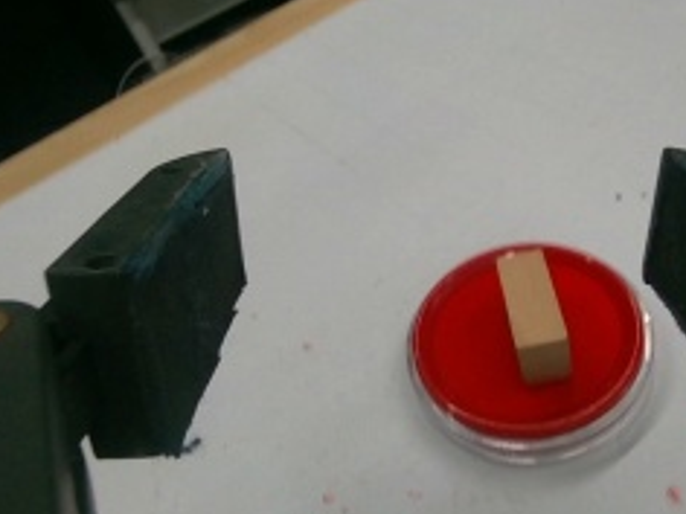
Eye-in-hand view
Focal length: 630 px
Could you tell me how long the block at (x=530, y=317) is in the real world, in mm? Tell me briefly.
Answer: The longest side of the block at (x=530, y=317) is approximately 41 millimetres.
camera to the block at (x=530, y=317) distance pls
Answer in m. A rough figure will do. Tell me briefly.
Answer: The block at (x=530, y=317) is at a depth of 0.18 metres.
